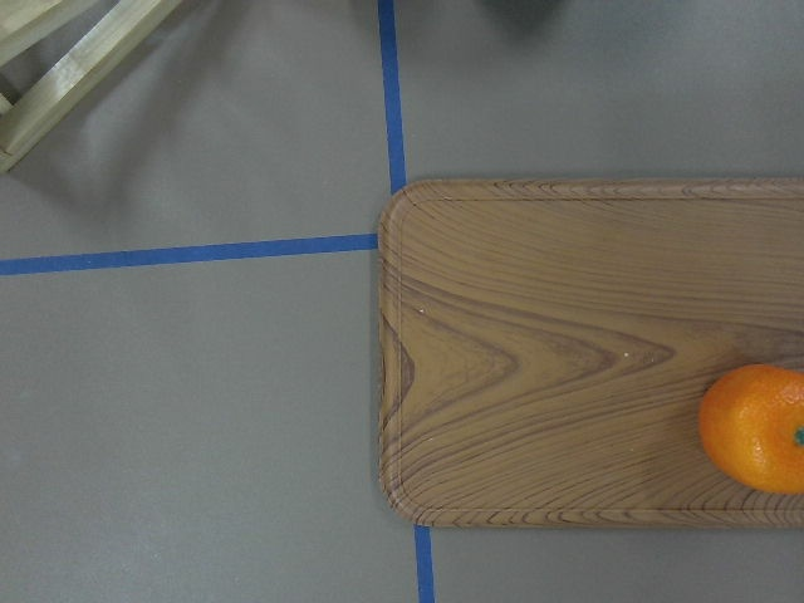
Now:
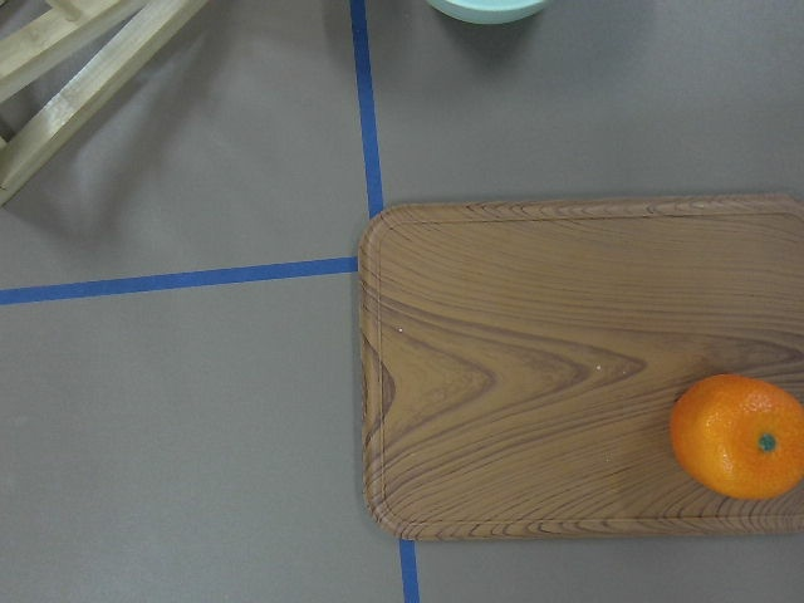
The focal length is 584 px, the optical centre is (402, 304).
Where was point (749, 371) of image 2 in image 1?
[781, 361]
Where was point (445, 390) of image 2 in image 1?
[466, 374]
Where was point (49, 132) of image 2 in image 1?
[57, 95]
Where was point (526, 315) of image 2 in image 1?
[553, 299]
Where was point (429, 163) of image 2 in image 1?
[454, 137]
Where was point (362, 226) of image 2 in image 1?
[383, 202]
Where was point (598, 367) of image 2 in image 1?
[626, 354]
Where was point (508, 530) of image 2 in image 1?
[527, 518]
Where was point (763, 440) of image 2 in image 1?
[798, 433]
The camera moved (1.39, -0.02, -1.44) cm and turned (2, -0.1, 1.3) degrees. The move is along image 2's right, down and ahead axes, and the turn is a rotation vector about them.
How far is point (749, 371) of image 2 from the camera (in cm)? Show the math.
Same point in image 1: (781, 361)
Lens distortion: small
Corrected for the turn = (781, 361) rotated by (-2, 0.1, -1.3) degrees = (785, 373)
Disparity in x = 785 - 749 = 36 px
Pixels from centre = 785 - 402 = 383 px
Depth = (focal length * move right - pixels from centre * move ahead) / disparity = (584 * 1.39 - 383 * (-1.44)) / 36 = (811.76 - (-551.52)) / 36 = 1363.28 / 36 = 37.9 cm
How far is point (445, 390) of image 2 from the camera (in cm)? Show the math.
Same point in image 1: (466, 374)
Lens distortion: small
Corrected for the turn = (466, 374) rotated by (-2, 0.1, -1.3) degrees = (469, 393)
Disparity in x = 469 - 445 = 24 px
Pixels from centre = 469 - 402 = 67 px
Depth = (focal length * move right - pixels from centre * move ahead) / disparity = (584 * 1.39 - 67 * (-1.44)) / 24 = (811.76 - (-96.48)) / 24 = 908.24 / 24 = 37.8 cm
